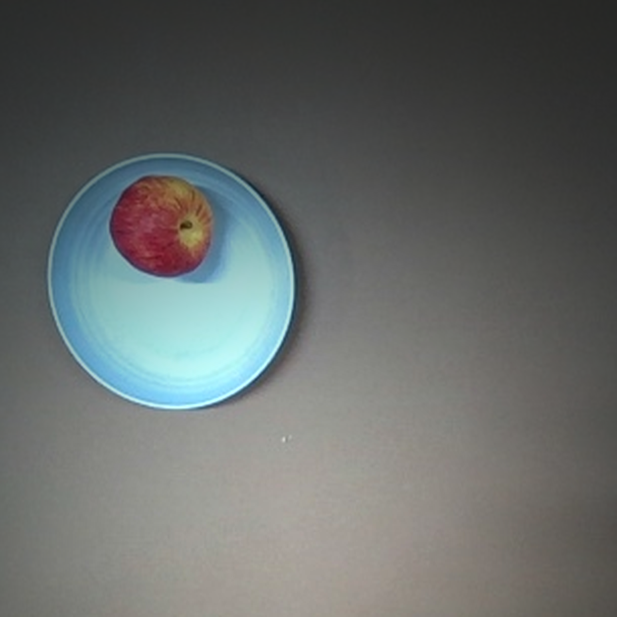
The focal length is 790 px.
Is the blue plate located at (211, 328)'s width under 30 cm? Yes
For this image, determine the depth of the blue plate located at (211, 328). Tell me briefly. Maybe 63.8 cm.
